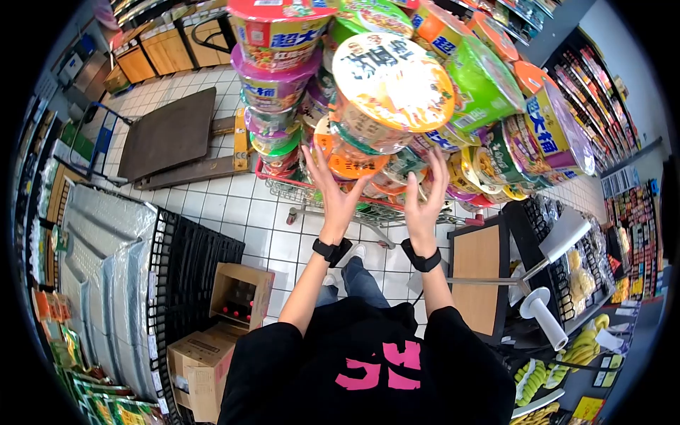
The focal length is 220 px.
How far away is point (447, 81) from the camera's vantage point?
0.715 ft

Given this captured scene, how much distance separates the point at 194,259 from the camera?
2.598ft

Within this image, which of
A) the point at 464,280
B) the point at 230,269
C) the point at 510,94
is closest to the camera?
the point at 510,94

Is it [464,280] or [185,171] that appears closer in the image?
[464,280]

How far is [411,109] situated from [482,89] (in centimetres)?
10.5

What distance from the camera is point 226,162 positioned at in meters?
1.480

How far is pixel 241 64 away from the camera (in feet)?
0.827

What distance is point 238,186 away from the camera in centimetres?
154.0

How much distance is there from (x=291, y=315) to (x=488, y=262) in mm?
1229

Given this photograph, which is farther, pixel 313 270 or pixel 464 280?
pixel 464 280

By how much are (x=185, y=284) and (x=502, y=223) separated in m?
1.647

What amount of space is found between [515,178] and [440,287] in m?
0.249

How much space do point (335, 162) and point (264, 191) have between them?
1.324 m

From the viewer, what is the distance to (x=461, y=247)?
1.467 metres

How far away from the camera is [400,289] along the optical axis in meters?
1.475

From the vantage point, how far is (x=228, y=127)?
61.79 inches

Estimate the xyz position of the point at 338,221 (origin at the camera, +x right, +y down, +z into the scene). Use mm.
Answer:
(-12, 23, 399)

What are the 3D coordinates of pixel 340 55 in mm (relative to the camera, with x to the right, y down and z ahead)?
(-5, -166, 193)

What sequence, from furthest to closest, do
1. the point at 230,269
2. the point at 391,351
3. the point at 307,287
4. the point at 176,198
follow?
the point at 176,198 → the point at 230,269 → the point at 307,287 → the point at 391,351

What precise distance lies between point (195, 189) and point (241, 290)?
91.4 cm

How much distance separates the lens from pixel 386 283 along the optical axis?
149.6 cm

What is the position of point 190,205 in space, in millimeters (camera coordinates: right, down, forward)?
(-1267, -35, 1458)
